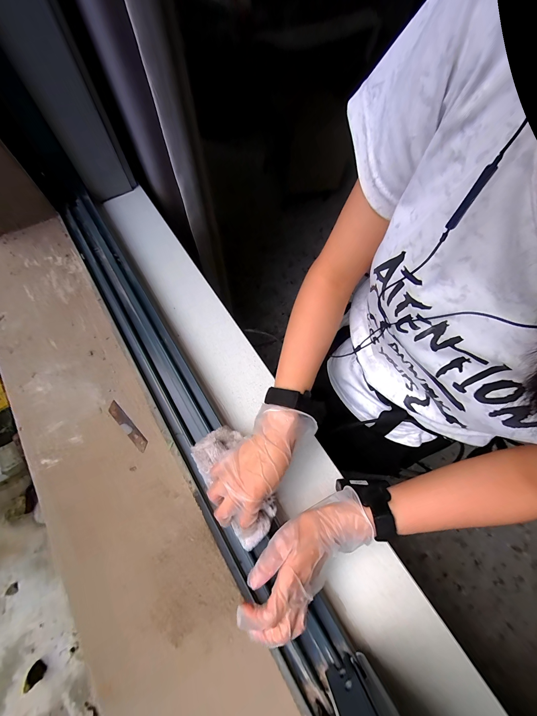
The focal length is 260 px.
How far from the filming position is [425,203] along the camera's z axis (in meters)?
0.194

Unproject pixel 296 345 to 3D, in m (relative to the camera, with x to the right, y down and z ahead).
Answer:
(0.037, -0.017, 0.340)

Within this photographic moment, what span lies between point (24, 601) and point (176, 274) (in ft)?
6.956

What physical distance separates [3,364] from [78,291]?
0.612 ft

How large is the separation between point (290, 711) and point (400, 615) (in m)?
0.178

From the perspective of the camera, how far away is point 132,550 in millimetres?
374

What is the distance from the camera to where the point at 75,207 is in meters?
0.581

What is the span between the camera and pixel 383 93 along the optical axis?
215 millimetres

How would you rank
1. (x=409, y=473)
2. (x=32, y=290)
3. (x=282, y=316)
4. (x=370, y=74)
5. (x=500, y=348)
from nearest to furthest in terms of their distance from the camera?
(x=500, y=348)
(x=370, y=74)
(x=409, y=473)
(x=32, y=290)
(x=282, y=316)

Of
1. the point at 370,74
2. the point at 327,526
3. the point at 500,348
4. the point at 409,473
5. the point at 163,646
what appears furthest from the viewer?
the point at 409,473

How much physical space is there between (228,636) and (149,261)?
2.102 ft

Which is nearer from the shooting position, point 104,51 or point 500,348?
point 500,348

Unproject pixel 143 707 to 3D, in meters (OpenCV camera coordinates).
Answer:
(-0.148, 0.415, 0.307)

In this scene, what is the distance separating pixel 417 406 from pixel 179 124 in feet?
2.260

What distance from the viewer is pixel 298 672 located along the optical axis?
0.322m

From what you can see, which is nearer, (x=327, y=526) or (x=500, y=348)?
(x=500, y=348)

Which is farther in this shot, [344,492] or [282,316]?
[282,316]

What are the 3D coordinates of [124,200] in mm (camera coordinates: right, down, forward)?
(-337, -368, 604)

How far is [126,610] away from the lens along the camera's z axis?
0.345 m

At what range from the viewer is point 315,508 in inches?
12.48

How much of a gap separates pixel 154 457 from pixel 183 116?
0.693m

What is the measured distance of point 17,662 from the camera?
4.434 feet

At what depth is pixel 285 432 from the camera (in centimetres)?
31.5
